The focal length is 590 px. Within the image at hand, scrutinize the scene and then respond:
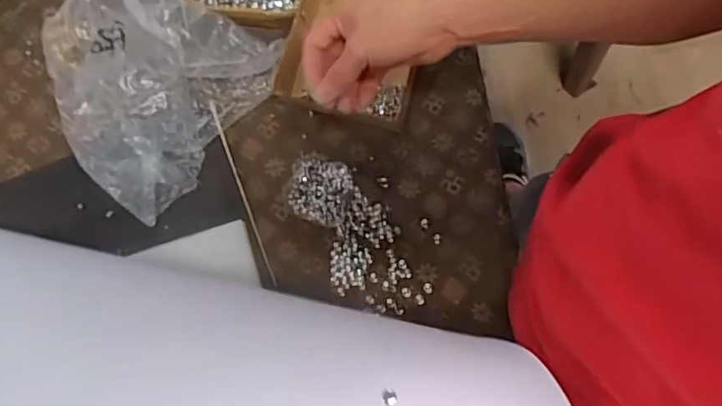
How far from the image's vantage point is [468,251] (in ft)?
2.018

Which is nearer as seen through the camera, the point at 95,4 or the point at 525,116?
the point at 95,4

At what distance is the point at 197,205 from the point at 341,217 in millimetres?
153

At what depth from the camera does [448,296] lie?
1.992ft

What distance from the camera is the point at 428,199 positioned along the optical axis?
633 mm

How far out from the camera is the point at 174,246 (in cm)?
62.1

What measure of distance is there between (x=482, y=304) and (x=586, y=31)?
0.957 ft

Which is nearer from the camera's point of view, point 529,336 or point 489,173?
point 529,336

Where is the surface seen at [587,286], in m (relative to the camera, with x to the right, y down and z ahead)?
(0.147, 0.054, 0.374)

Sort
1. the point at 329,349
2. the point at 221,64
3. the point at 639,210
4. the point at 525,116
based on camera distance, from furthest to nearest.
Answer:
the point at 525,116 > the point at 221,64 > the point at 329,349 > the point at 639,210

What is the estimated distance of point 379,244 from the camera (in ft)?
2.056

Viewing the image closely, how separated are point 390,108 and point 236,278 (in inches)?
9.53

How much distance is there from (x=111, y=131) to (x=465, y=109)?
1.239 feet

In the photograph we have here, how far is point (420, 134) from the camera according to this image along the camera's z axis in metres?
0.643

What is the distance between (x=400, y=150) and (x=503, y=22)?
0.731 ft

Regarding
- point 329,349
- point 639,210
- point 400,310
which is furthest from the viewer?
point 400,310

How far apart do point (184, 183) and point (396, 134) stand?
0.743ft

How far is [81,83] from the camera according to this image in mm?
661

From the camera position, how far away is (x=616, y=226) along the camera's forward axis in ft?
1.149

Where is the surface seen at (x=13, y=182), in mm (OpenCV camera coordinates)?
(-377, -23, 676)

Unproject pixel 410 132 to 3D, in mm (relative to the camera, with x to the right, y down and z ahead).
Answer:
(55, -77, 644)

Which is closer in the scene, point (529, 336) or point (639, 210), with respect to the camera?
point (639, 210)

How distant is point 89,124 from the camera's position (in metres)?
0.649
